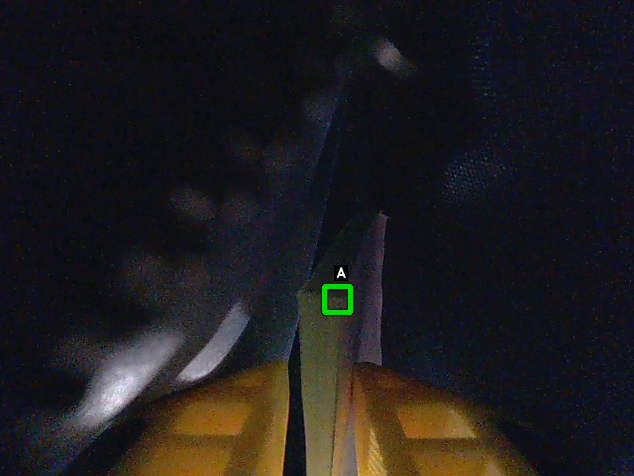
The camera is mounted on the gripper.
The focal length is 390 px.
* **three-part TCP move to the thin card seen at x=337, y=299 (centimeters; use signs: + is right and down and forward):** [0.3, -3.0, -0.9]
